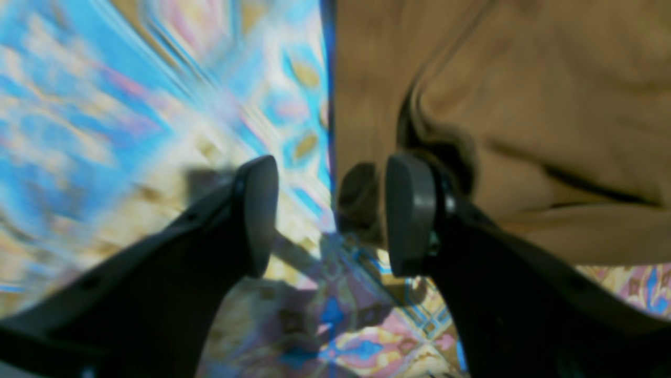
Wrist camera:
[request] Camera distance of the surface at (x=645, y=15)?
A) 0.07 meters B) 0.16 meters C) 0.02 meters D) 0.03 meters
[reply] B)
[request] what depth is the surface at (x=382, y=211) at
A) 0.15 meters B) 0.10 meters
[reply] A)
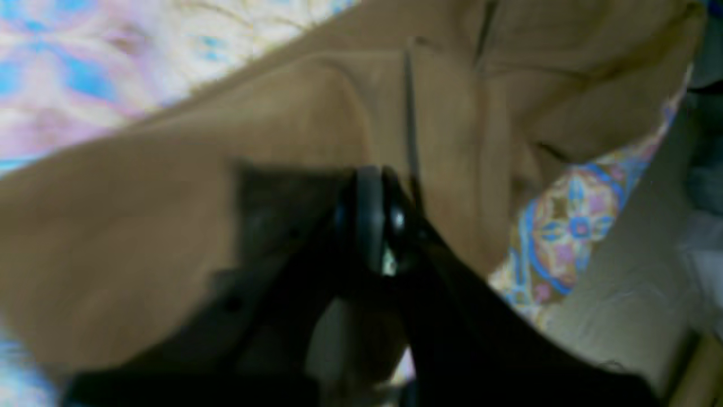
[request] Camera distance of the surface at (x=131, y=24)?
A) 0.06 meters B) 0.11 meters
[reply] B)
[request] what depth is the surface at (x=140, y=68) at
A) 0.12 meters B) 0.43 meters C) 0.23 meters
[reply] A)
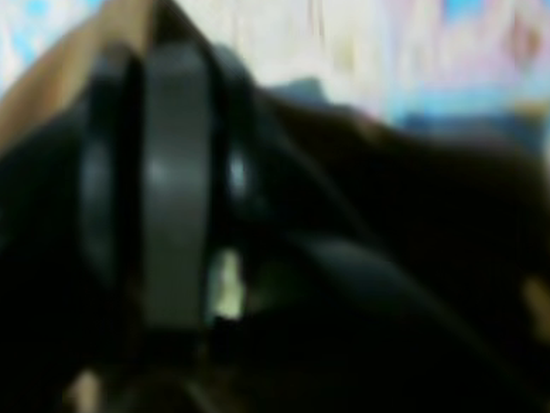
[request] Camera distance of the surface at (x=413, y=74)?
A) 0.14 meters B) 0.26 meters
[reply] B)
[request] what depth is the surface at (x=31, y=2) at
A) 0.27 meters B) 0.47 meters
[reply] A)
